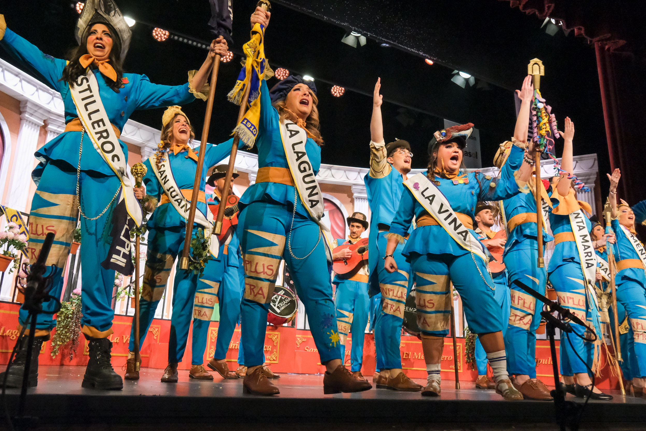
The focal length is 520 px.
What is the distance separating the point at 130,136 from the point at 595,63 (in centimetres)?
900

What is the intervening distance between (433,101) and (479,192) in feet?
16.6

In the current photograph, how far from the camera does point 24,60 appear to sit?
279 cm

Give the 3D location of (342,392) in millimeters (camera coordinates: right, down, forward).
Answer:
(100, 916, 2705)

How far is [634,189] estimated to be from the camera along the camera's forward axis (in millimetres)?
7355

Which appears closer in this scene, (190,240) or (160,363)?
(190,240)

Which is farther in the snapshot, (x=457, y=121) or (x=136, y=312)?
(x=457, y=121)

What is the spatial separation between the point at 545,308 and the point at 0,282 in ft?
19.4

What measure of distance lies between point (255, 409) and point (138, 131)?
10.4 metres

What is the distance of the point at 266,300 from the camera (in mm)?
2861

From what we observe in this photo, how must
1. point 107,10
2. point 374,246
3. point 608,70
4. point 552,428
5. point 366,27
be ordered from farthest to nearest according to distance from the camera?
point 608,70 → point 366,27 → point 374,246 → point 107,10 → point 552,428

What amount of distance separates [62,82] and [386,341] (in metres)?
2.89

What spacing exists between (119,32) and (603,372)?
7.44 metres

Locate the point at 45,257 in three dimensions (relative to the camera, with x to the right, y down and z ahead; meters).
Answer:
(-0.93, 0.14, 1.75)

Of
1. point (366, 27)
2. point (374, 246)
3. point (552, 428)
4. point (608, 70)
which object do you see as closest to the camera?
point (552, 428)

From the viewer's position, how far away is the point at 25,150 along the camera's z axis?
9.92 m

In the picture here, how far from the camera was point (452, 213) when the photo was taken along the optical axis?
11.6 feet

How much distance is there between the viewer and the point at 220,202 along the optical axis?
290 cm

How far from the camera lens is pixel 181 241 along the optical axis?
4.02 m

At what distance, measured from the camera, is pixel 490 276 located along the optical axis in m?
3.57

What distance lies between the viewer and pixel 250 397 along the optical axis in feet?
6.72

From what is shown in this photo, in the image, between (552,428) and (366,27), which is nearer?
(552,428)

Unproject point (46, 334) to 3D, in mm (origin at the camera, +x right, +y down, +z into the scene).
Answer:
(-1388, 596, 2625)
